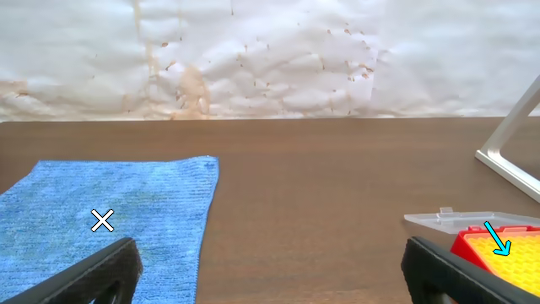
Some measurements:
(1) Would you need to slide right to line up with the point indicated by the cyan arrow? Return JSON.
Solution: {"value": true}
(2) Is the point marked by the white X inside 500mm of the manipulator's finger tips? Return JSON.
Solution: {"value": true}
